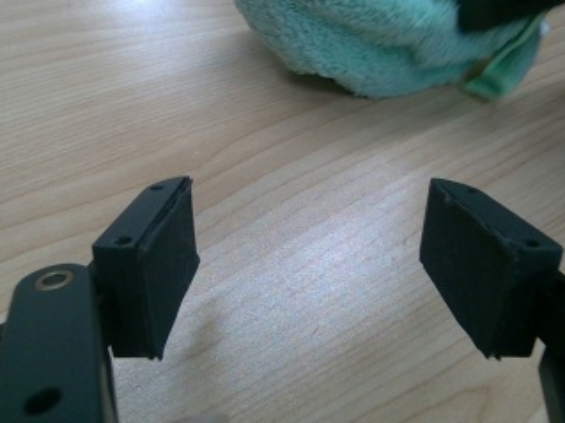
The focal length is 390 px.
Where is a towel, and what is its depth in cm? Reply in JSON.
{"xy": [385, 45], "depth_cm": 16.4}
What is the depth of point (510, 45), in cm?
17.1
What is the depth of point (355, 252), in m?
0.143
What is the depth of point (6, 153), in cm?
15.7
